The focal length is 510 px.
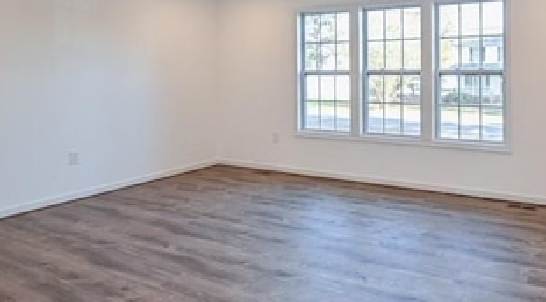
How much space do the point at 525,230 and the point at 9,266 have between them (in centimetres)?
387

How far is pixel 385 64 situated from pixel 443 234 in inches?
99.3

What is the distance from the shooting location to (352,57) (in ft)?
20.0

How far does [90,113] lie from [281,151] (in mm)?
2315

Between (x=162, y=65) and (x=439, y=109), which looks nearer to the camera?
(x=439, y=109)

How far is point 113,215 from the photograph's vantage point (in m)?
5.15

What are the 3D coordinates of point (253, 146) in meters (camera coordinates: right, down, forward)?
(-0.22, -0.06, 7.19)

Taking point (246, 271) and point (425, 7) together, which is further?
point (425, 7)

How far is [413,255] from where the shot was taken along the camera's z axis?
360cm

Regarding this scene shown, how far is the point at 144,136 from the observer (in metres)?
6.63

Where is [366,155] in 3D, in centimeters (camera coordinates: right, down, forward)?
(115, 5, 608)

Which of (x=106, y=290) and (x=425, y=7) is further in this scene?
(x=425, y=7)

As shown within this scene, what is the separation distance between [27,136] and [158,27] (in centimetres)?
206

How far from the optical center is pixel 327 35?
636 cm

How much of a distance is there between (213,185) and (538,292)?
4118 millimetres

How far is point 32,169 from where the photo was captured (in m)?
5.52

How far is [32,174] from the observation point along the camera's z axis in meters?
5.52

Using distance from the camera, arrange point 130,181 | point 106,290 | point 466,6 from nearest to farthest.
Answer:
point 106,290, point 466,6, point 130,181

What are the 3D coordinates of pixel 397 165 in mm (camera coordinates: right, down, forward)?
(1468, 174, 5798)

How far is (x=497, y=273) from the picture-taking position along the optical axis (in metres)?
3.16

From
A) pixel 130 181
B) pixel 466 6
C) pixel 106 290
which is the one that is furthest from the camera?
pixel 130 181

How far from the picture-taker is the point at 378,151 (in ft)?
19.6

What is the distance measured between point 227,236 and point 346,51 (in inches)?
117
